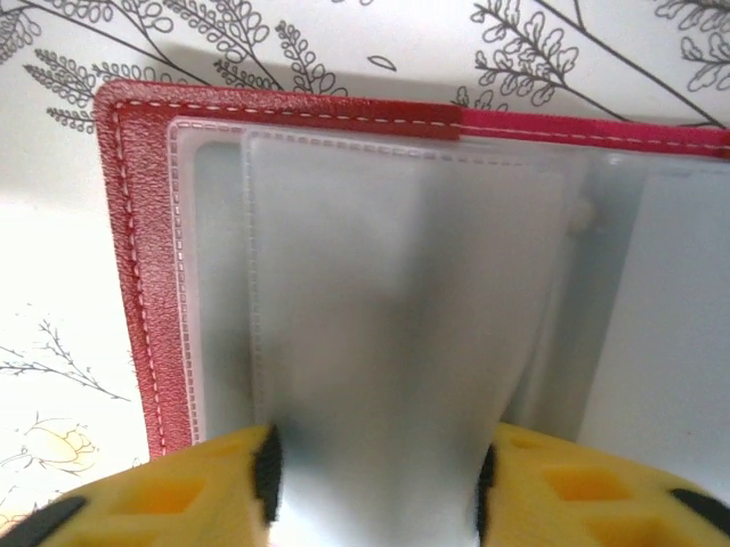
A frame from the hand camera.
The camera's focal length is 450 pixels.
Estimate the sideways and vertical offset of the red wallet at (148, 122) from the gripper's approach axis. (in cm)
3.9 cm left / 6.3 cm up
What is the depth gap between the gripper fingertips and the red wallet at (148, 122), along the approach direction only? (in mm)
12 mm
